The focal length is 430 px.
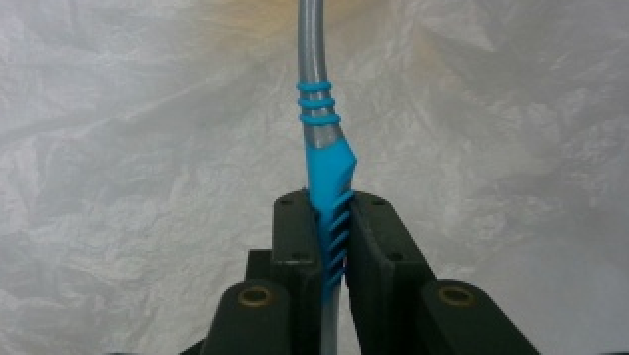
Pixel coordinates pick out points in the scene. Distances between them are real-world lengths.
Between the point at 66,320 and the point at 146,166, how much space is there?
0.236 feet

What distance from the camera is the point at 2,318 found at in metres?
0.167

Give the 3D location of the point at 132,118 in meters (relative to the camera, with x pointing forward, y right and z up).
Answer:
(0.200, -0.085, 0.028)

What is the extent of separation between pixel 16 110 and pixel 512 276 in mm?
237

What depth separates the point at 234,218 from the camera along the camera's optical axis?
0.613ft

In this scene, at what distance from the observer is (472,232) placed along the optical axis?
0.624 feet

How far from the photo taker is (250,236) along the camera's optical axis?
0.604 ft

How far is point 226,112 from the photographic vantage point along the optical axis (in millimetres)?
204

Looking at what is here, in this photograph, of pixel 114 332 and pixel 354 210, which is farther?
pixel 114 332

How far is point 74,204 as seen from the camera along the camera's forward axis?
18.4 cm

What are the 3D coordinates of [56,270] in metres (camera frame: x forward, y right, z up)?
(0.174, -0.108, -0.039)

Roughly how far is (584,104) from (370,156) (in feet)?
0.321

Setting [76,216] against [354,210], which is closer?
[354,210]

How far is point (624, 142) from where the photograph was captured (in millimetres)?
195

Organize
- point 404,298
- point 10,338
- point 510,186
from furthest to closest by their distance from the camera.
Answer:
point 510,186, point 10,338, point 404,298

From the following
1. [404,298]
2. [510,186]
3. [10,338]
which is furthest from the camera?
[510,186]

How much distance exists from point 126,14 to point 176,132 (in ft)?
0.245

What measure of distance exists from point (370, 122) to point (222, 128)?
0.069 metres

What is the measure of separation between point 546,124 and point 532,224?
4.9 cm

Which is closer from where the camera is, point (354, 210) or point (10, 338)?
point (354, 210)

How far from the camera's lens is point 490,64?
218 mm

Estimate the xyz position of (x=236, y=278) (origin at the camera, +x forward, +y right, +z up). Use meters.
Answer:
(0.178, -0.033, -0.042)

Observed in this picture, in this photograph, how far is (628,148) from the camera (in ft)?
0.638
